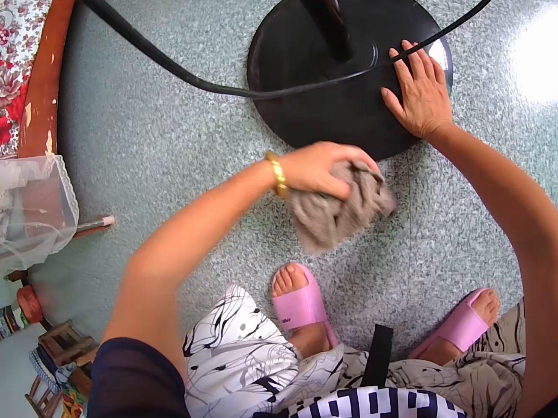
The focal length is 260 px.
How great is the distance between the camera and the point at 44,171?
1.675ft

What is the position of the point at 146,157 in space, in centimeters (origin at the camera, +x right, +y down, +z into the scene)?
(-35.5, -14.1, 63.6)

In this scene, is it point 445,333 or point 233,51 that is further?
point 233,51

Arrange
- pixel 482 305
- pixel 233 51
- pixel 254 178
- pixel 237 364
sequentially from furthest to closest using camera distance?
pixel 233 51, pixel 482 305, pixel 254 178, pixel 237 364

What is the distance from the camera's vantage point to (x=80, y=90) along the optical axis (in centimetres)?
78.5

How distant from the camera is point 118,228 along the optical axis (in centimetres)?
74.6

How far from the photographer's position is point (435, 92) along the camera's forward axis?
1.018 feet

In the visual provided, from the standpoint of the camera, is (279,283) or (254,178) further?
(279,283)

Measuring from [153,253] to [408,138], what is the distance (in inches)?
17.52

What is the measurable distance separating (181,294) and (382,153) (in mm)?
614

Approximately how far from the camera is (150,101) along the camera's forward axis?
0.606 m

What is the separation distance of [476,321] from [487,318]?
1.69 inches

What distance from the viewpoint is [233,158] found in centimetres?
52.6

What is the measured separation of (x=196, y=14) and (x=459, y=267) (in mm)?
809

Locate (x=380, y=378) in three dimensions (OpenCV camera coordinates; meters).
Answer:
(0.133, 0.222, 0.275)

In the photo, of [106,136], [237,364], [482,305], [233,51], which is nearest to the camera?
[237,364]

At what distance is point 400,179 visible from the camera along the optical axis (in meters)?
0.412

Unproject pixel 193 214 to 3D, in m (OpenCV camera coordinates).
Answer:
(-0.098, 0.006, 0.291)

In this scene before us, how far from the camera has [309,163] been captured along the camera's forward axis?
0.315 m

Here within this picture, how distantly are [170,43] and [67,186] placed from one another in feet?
1.558

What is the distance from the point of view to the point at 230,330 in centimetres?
26.3

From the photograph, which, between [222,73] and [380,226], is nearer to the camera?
[380,226]

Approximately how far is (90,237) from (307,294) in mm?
887
